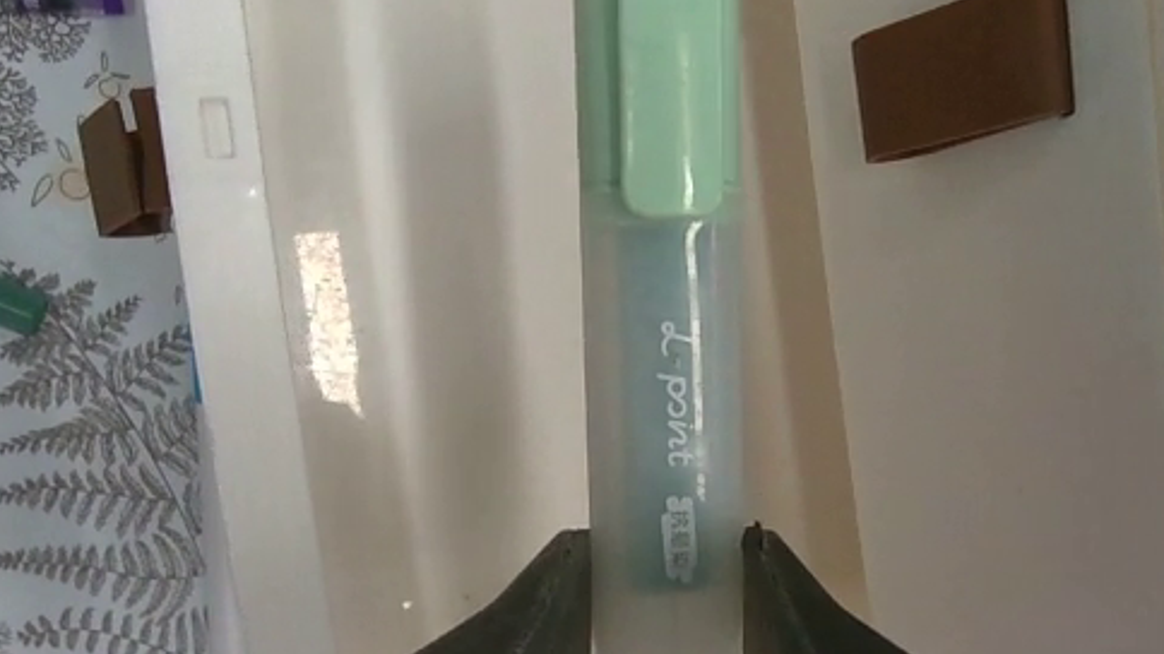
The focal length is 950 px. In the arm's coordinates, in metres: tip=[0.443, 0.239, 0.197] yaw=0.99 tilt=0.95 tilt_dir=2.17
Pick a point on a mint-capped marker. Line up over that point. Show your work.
Mint-capped marker: at (657, 275)
Going straight down, the gripper lands at: (667, 550)
Offset right in the image ≈ -0.009 m
Offset up in the image ≈ 0.041 m
Image right, in the arm's axes = (cos(yaw), sin(yaw)) = (cos(0.99), sin(0.99)) = (0.549, 0.836)
Image up, in the arm's axes = (-sin(yaw), cos(yaw)) = (-0.836, 0.549)
Move = offset right × image right + offset up × image up = -0.009 × (0.549, 0.836) + 0.041 × (-0.836, 0.549) = (-0.039, 0.015) m
Target = tip + move = (0.443, 0.239) + (-0.039, 0.015) = (0.404, 0.254) m
Length of the move = √((-0.039)² + 0.015²) = 0.042 m
Lined up already (within 0.02 m)? 0.042 ≥ 0.02, so no
